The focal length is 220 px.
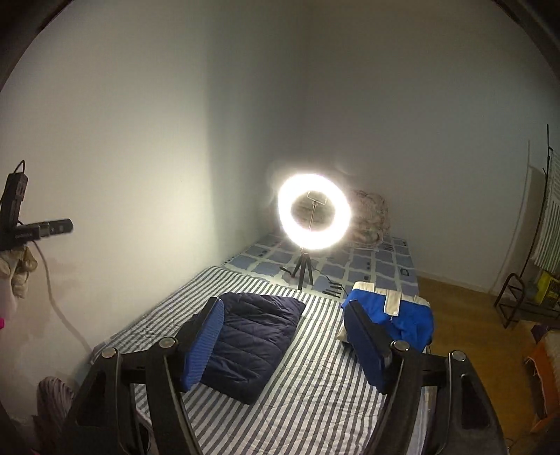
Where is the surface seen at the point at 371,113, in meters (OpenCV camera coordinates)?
(0.656, -0.913, 1.246)

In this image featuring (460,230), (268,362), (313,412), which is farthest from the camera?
(460,230)

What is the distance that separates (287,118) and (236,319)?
126.2 centimetres

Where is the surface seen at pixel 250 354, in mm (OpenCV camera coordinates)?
(-80, 307, 523)

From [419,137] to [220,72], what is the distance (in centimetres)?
133.5

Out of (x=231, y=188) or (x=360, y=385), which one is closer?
(x=360, y=385)

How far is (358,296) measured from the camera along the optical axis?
63.6cm

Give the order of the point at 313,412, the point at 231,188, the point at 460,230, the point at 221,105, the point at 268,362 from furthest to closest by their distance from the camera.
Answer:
the point at 460,230
the point at 231,188
the point at 221,105
the point at 268,362
the point at 313,412

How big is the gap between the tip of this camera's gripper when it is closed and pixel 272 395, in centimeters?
44.5

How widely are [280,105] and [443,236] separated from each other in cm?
151.6

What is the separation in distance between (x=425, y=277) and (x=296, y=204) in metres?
1.42

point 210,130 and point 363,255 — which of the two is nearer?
point 210,130

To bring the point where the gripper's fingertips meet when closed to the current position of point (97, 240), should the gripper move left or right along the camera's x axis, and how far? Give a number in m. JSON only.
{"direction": "left", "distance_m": 0.542}

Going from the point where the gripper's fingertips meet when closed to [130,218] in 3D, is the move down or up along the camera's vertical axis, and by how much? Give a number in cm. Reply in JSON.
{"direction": "up", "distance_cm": 10.7}

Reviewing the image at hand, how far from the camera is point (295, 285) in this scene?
870mm

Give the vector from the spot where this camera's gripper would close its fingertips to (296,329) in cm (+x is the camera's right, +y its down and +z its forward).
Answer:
(5.1, 24.3, 50.9)

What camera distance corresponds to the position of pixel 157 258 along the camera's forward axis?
0.70 meters

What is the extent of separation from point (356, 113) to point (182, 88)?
3.998 ft

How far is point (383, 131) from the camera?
1264 mm

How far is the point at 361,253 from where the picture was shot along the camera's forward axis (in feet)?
3.86

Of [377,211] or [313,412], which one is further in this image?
[377,211]

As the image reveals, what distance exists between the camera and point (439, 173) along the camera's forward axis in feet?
3.90

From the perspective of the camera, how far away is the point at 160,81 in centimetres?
47.9

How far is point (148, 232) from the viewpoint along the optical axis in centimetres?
64.4

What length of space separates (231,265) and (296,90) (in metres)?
1.27

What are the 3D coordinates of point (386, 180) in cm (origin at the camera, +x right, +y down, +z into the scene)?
(77.4, -43.7, 138.6)

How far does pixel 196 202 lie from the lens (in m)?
0.82
